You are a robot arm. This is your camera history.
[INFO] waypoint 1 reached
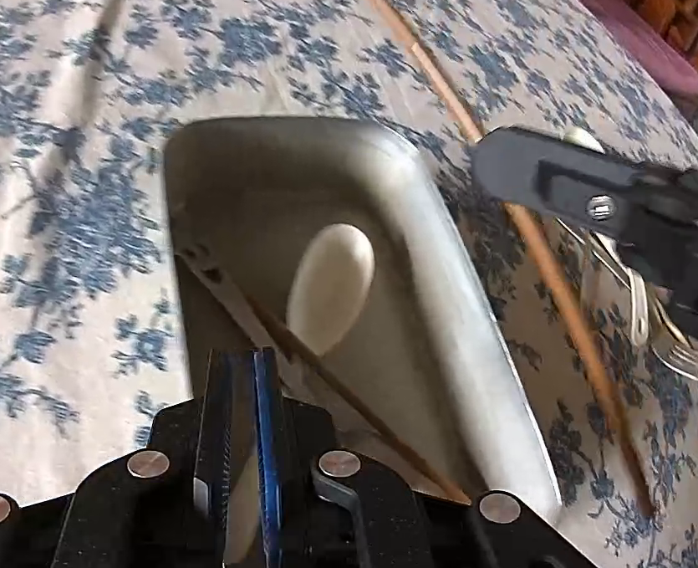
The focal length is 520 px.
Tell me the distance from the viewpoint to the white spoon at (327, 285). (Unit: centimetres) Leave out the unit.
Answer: 23.5
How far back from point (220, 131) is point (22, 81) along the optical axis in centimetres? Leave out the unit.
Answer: 4.3
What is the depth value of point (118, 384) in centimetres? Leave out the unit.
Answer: 19.4
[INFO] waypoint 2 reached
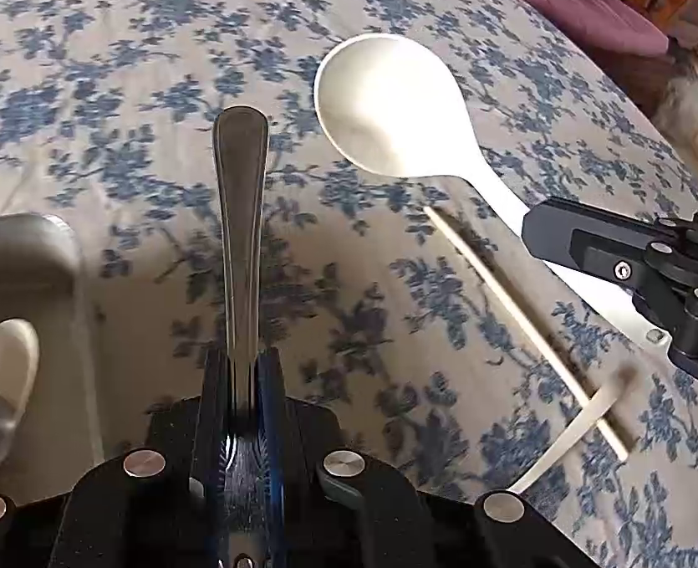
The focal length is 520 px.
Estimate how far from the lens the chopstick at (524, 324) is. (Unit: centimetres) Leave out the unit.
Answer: 28.6
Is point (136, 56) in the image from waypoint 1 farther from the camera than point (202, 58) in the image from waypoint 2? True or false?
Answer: false
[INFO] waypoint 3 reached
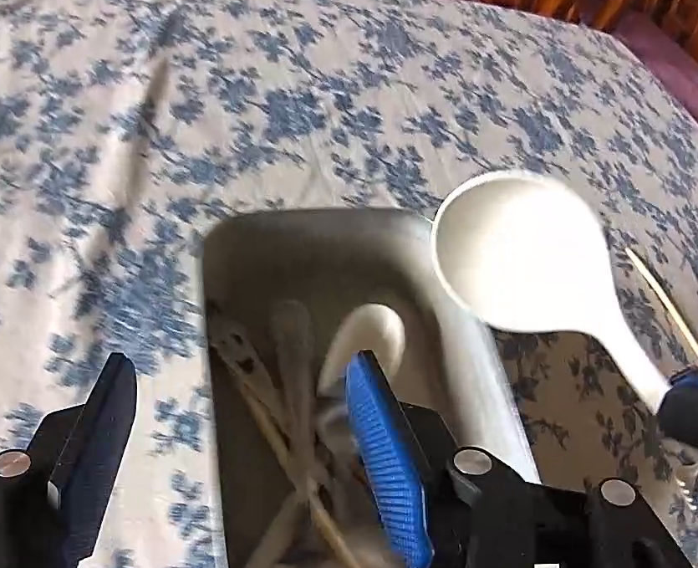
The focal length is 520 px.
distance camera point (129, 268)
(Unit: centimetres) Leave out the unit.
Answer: 26.3
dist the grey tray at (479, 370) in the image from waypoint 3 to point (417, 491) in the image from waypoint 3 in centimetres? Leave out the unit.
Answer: 15.1
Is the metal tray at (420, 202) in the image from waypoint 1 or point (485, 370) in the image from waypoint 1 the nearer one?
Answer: point (485, 370) in the image from waypoint 1
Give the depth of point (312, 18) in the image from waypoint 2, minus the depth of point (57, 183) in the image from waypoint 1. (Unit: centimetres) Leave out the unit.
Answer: 20.4
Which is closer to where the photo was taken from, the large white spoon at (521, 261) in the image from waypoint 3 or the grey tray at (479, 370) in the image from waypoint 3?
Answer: large white spoon
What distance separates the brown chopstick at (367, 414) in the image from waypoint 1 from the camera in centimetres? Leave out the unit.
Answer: 21.3
